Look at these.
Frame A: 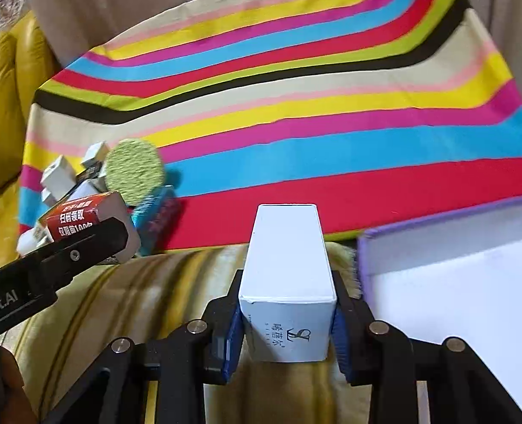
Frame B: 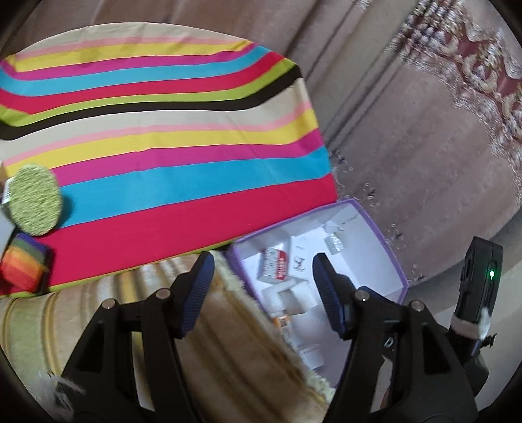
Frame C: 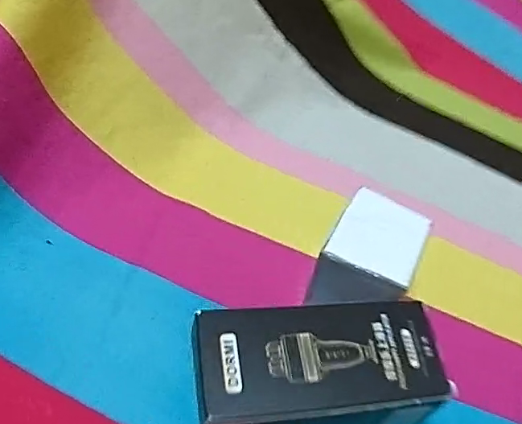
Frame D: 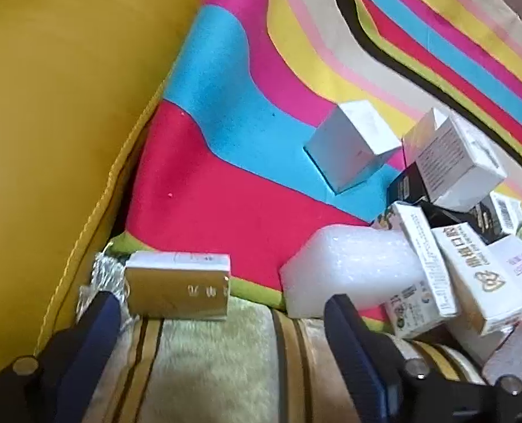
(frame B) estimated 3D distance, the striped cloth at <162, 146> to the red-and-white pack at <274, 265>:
265 mm
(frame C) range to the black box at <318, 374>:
146 mm
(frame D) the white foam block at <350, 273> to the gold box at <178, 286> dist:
66 mm
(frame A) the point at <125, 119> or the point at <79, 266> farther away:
The point at <125, 119>
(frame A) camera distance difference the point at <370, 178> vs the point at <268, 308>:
146 mm
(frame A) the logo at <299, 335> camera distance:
97 mm
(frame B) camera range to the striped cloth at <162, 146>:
277 mm
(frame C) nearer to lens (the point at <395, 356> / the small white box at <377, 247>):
The point at <395, 356>
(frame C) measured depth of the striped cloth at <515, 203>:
276 mm
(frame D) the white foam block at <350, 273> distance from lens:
134 mm
